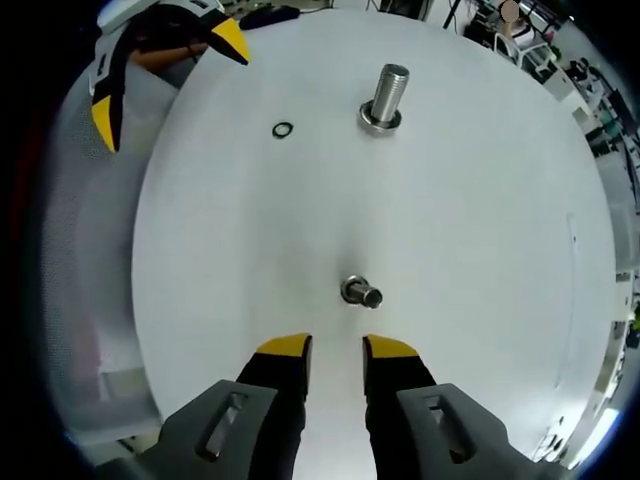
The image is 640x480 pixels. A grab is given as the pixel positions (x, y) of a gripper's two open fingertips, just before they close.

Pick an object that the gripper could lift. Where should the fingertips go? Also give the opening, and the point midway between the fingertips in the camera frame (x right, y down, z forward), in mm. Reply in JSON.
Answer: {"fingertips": [[346, 315], [370, 269]], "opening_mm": 33, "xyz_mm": [20, 31, 131]}

